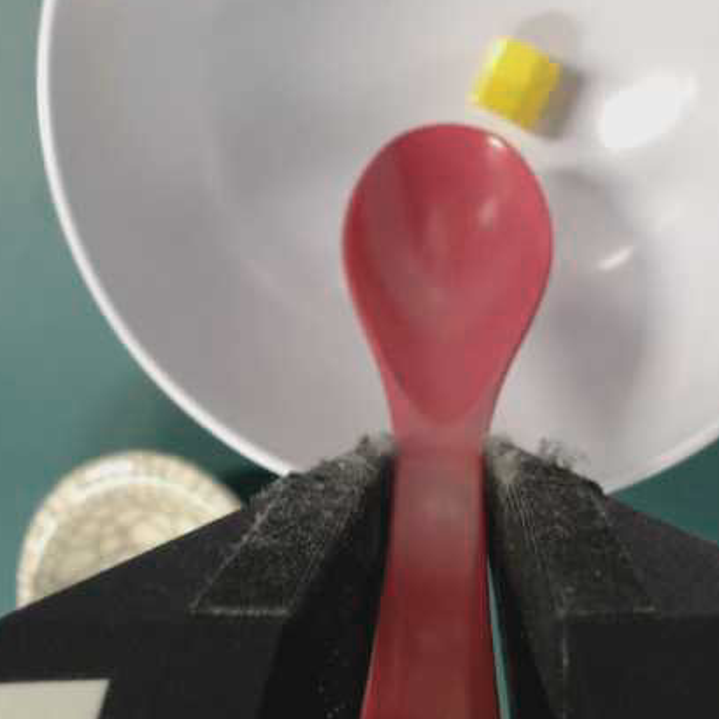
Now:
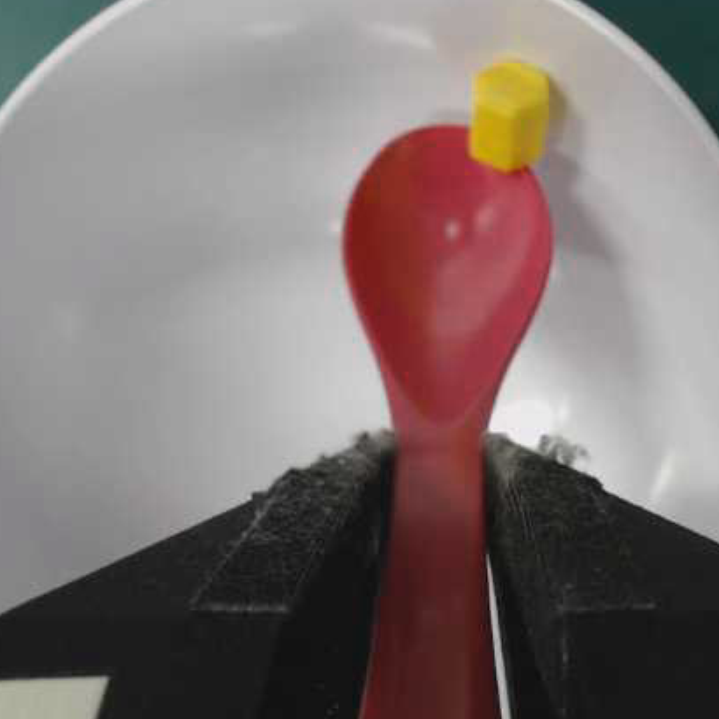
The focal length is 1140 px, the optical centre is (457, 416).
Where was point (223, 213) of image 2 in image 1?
out of view
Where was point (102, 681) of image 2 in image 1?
on the gripper
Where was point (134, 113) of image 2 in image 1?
out of view
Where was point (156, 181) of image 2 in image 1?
out of view
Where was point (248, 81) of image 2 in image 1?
out of view
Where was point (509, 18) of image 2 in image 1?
out of view
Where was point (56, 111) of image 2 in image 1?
out of view
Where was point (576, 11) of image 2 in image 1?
out of view
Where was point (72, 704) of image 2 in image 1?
on the gripper
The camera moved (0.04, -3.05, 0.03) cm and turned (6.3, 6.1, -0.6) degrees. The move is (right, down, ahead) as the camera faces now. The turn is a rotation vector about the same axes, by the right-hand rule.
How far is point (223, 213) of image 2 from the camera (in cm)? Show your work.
In image 1: out of view, so can't triangulate
Depth ≈ 24.0 cm
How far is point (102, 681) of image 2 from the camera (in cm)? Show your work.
In image 1: it moves with the camera, so can't triangulate
Depth ≈ 8.7 cm
